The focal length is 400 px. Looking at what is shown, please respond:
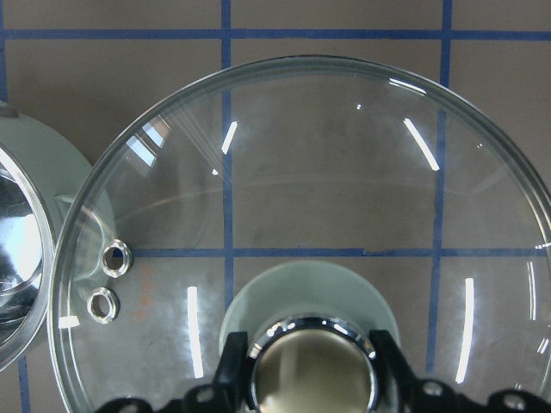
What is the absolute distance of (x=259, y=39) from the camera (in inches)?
16.72

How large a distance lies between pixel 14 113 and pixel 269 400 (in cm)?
36.8

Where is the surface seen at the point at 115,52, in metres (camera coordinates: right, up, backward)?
(-0.176, 0.162, -0.424)

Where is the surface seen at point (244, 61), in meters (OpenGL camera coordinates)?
(-0.039, 0.153, -0.428)

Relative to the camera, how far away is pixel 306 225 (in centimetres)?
44.7

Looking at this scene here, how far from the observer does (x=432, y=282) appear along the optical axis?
45.4 cm

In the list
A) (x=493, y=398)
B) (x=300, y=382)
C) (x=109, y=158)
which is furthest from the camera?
(x=109, y=158)

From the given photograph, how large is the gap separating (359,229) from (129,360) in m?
0.278

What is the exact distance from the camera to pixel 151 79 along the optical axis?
428mm

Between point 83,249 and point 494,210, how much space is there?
0.393 metres

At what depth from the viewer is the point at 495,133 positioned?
0.704 feet

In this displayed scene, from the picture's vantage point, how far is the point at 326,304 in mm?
170

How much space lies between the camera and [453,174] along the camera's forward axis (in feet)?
1.160

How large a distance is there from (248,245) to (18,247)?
23.9 centimetres

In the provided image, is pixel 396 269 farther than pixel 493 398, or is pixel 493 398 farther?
pixel 396 269

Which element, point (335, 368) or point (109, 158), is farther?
point (109, 158)

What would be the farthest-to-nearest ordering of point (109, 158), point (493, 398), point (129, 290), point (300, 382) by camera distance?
1. point (129, 290)
2. point (109, 158)
3. point (300, 382)
4. point (493, 398)

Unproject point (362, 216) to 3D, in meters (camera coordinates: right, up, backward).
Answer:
(0.091, -0.014, -0.447)

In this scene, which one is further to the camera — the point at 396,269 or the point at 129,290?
the point at 396,269

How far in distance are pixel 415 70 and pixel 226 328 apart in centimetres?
36.8

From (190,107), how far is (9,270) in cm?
31.3

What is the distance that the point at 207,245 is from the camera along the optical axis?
0.448 m

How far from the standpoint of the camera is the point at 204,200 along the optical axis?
16.76 inches
